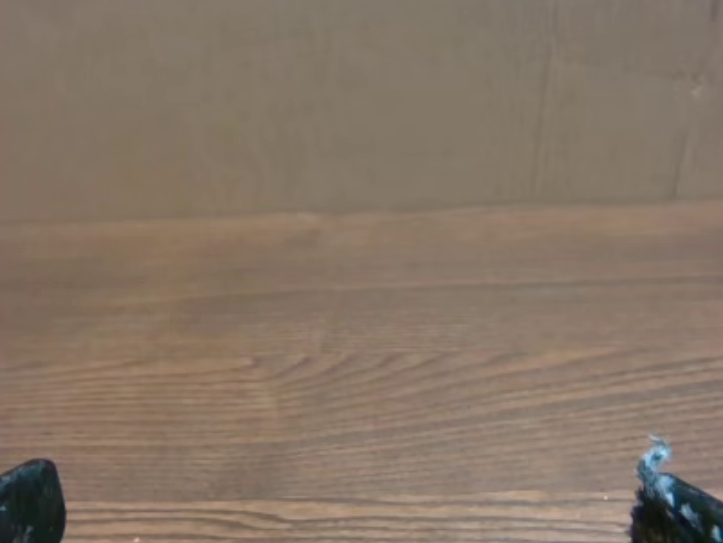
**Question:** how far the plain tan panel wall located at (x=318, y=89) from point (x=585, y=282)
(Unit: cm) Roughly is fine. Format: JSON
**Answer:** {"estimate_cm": 31}

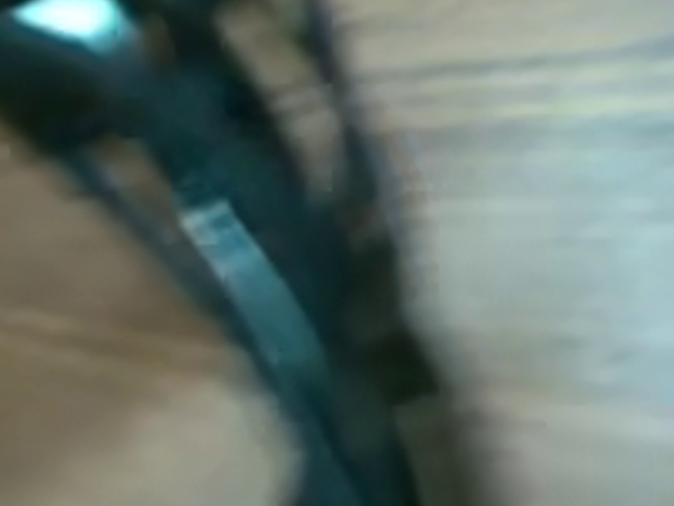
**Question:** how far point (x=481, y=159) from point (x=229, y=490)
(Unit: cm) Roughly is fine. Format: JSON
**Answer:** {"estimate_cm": 14}

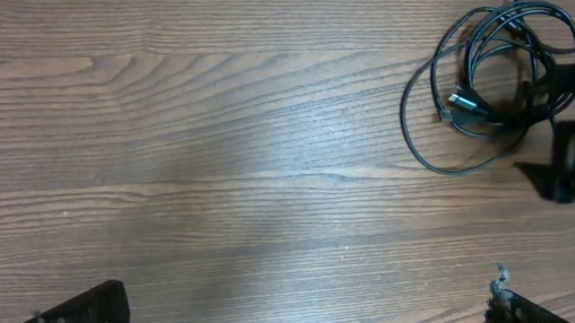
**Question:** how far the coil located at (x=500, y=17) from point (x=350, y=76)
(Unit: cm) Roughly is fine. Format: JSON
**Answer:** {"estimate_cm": 18}

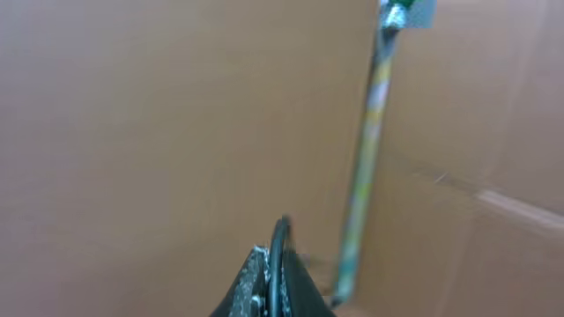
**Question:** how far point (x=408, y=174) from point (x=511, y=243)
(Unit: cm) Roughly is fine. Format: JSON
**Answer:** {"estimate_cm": 19}

